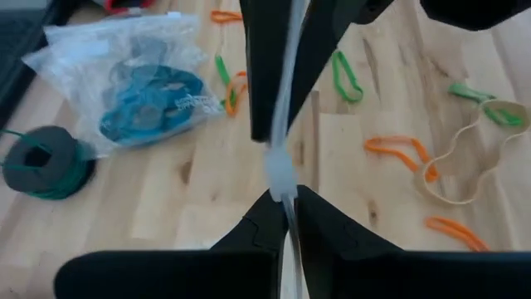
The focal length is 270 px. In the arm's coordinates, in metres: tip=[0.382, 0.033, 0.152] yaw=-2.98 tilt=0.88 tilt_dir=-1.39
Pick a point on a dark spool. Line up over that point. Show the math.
Dark spool: pixel (41, 158)
Going straight down, the gripper lands at: (283, 258)
Offset right in the picture: about -0.233 m
Offset up in the picture: about 0.086 m
Picture right, in the arm's axes = (cos(yaw), sin(yaw)) = (cos(-2.98), sin(-2.98)) = (-0.987, -0.161)
Picture up, in the arm's axes = (-sin(yaw), cos(yaw)) = (0.161, -0.987)
Move = offset right * picture right + offset up * picture up = -0.233 * (-0.987, -0.161) + 0.086 * (0.161, -0.987) = (0.244, -0.047) m
New position = tip + move = (0.382, 0.033) + (0.244, -0.047) = (0.626, -0.014) m
Distance to move = sqrt(0.244^2 + (-0.047)^2) = 0.248 m
Lined up already (within 0.02 m)? 0.248 >= 0.02, so no
